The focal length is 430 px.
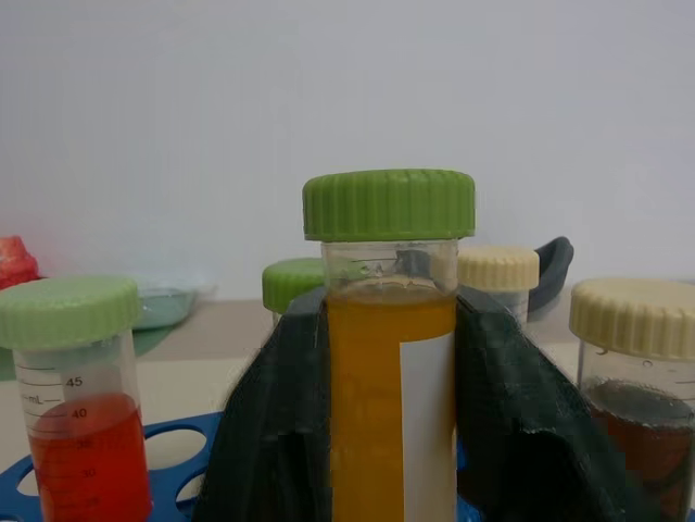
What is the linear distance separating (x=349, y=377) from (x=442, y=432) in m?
0.02

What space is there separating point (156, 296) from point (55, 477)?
13.84 inches

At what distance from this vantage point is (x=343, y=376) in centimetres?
8.1

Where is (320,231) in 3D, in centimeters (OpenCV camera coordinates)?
(-0.5, -0.6, 8.0)

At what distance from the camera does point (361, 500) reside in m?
0.08

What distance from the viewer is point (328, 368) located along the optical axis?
8.0cm

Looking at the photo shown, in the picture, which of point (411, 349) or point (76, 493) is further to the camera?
point (76, 493)

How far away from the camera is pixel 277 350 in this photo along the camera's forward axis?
7.4 centimetres

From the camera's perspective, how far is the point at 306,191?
82 mm

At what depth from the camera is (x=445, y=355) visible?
81mm

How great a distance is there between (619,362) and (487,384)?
2.40 inches

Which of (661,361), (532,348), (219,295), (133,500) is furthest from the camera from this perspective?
(219,295)

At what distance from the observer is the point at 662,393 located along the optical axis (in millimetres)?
106

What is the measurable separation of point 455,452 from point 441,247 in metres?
0.04

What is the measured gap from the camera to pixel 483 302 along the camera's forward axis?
3.35 inches

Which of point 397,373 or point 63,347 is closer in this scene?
point 397,373

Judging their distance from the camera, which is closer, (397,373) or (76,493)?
(397,373)

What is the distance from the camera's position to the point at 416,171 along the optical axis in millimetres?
75

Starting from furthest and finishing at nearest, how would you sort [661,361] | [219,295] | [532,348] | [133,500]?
[219,295], [133,500], [661,361], [532,348]

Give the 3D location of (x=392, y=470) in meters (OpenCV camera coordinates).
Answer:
(0.008, 0.039, 0.081)

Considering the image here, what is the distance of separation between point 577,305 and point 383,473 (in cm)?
6.7

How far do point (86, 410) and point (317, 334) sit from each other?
0.287 feet

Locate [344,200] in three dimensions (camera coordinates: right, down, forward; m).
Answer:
(-0.001, -0.011, 0.076)
